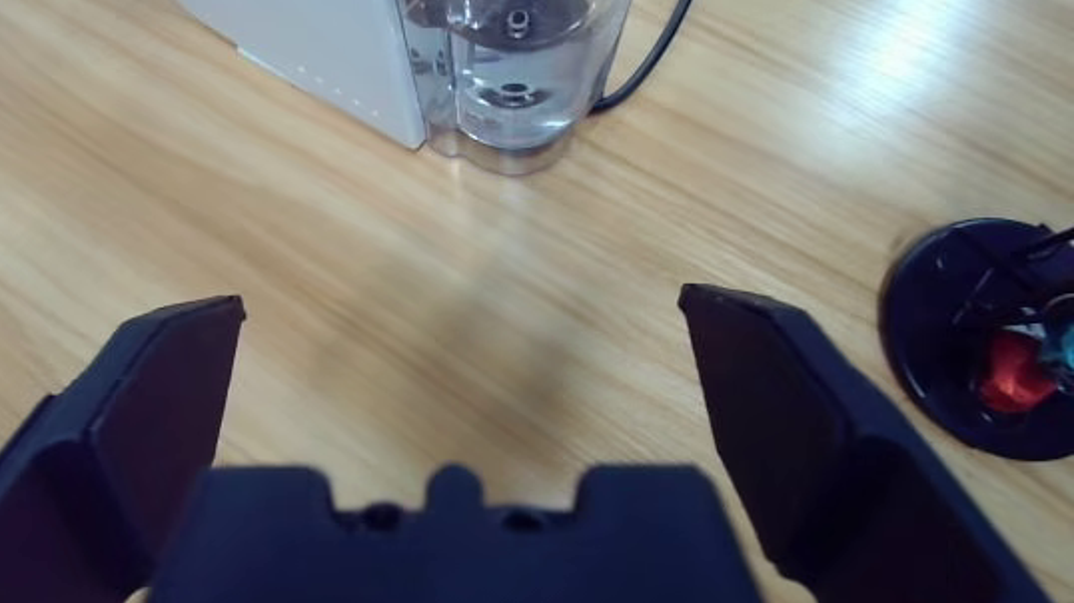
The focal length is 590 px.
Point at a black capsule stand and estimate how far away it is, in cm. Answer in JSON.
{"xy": [979, 278], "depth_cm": 26.0}
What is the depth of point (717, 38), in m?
0.315
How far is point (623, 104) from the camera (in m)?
0.308
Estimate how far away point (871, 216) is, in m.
0.284
